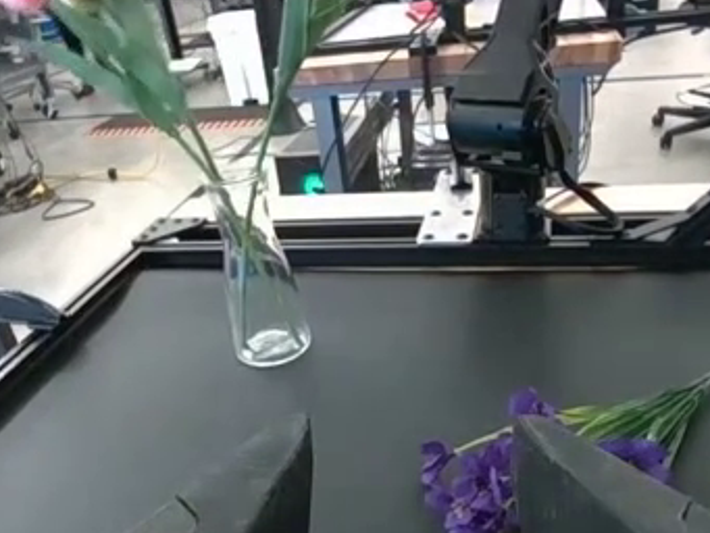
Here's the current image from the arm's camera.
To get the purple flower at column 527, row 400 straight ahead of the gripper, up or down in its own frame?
down
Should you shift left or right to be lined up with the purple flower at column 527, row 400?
right
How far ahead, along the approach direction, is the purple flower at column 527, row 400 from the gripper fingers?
21.5 centimeters
